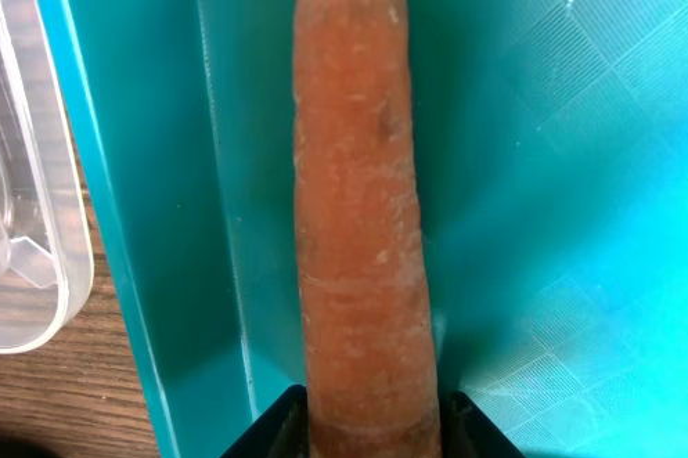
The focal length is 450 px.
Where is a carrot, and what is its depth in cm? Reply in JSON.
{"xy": [374, 426], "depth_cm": 7.6}
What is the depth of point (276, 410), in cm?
8.0
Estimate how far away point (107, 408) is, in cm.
11.9
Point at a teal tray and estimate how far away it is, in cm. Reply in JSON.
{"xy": [618, 116], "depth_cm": 7.0}
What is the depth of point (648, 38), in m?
0.065
